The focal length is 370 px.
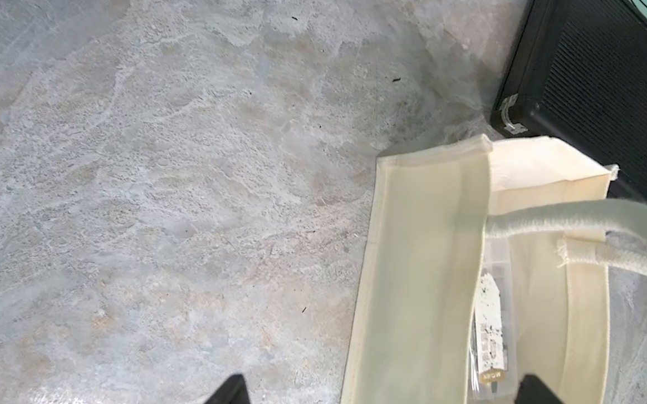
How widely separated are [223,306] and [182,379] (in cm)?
5.6

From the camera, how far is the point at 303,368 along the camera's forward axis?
33.9 centimetres

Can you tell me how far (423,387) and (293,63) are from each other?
0.27 m

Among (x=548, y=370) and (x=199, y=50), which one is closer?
(x=548, y=370)

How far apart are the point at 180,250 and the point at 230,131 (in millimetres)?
98

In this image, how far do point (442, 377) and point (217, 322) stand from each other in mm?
185

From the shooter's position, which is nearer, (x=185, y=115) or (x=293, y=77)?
(x=185, y=115)

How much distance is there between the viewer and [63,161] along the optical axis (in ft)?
1.01

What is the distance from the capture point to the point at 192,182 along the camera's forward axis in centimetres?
32.5

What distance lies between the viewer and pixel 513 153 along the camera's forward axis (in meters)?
0.23

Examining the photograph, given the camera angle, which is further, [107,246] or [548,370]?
[107,246]

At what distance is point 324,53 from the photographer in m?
0.36

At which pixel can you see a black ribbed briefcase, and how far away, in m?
(618, 83), 0.375 m

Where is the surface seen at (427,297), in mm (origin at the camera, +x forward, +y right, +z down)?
(248, 71, 60)

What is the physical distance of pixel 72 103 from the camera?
0.31 meters

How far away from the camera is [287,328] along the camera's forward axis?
33.8 cm

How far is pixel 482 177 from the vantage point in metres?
0.22

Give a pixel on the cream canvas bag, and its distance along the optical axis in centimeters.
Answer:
[409, 285], 27.5 centimeters

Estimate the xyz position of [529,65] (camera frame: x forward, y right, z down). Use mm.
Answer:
(360, 219, -136)
